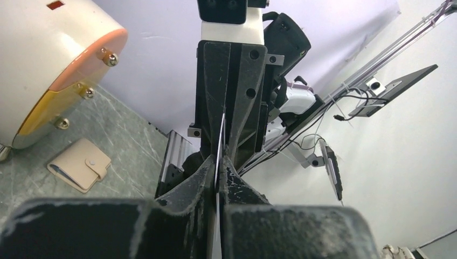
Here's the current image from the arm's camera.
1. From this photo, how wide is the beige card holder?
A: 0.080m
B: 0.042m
A: 0.080m
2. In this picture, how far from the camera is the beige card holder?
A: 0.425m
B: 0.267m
A: 0.425m
